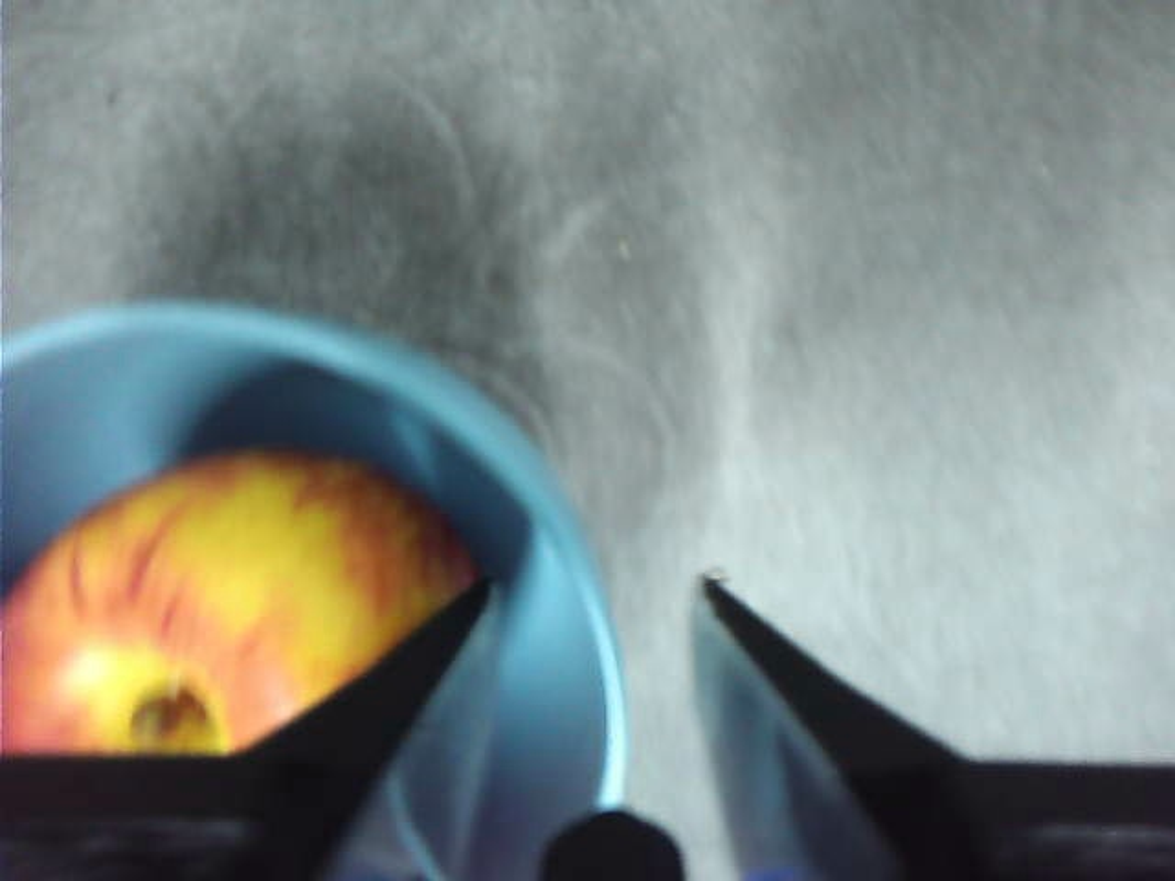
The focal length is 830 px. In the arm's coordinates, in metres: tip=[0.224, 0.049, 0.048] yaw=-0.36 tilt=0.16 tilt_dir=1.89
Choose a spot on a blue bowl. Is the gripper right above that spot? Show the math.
Blue bowl: pixel (562, 643)
Going straight down, the gripper lands at: (601, 597)
Offset right in the image ~ -0.009 m
Offset up in the image ~ -0.014 m
Image right, in the arm's axes = (cos(yaw), sin(yaw)) = (cos(-0.36), sin(-0.36)) = (0.936, -0.352)
Image up, in the arm's axes = (-sin(yaw), cos(yaw)) = (0.352, 0.936)
Move = offset right * image right + offset up * image up = -0.009 * (0.936, -0.352) + (-0.014) * (0.352, 0.936) = (-0.013, -0.010) m
New position = tip + move = (0.224, 0.049) + (-0.013, -0.010) = (0.211, 0.039) m
Length of the move = sqrt((-0.013)**2 + (-0.010)**2) = 0.016 m
Lined up (within 0.02 m)? 0.016 < 0.02, so yes
